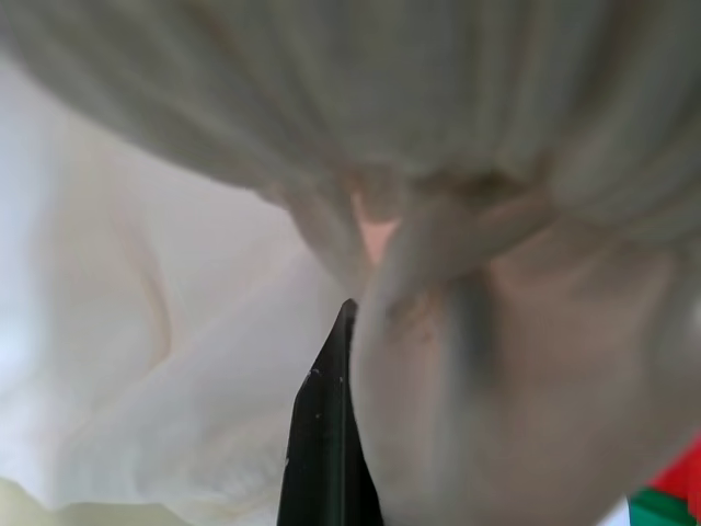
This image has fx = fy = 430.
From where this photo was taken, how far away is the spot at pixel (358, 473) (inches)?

2.4 inches

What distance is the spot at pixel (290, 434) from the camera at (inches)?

2.5 inches

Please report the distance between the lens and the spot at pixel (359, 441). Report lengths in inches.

2.5 inches

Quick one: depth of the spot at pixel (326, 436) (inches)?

2.4 inches

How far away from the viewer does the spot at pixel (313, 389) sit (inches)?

2.7 inches

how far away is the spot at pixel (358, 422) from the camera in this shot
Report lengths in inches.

2.6 inches

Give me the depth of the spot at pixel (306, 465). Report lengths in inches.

2.4 inches

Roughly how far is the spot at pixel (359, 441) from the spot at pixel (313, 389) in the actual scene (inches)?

0.4 inches

